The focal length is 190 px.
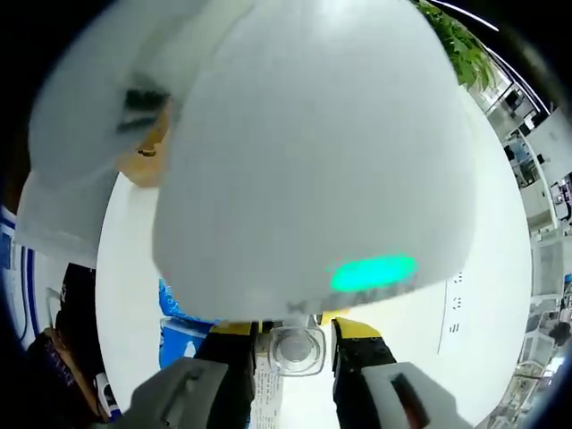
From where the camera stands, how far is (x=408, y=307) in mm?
197

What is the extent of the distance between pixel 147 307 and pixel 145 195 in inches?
6.38

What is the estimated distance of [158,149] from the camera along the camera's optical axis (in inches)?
5.50

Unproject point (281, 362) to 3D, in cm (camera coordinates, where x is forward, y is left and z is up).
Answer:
(7.8, 0.7, -6.6)

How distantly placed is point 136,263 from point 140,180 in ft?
0.38

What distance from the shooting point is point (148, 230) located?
20.2 cm

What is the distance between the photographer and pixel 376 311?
19.5 cm

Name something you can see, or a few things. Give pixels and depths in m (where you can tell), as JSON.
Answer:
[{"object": "blue package", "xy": [179, 335], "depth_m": 0.128}, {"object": "clear cap", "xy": [295, 349]}, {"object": "green plant", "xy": [456, 40]}]

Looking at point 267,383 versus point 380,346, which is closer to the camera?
point 380,346

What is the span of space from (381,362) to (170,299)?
16.3cm

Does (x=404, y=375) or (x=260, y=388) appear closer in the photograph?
(x=404, y=375)

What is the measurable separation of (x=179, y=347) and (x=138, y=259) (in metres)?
0.14

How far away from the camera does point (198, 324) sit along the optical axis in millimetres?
142

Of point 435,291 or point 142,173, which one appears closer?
point 142,173

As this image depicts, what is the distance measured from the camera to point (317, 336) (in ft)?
0.29

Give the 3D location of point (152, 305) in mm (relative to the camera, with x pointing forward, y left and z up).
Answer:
(179, 183, -96)

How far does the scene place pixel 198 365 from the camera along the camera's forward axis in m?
0.05

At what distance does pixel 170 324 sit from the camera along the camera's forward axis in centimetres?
13.3
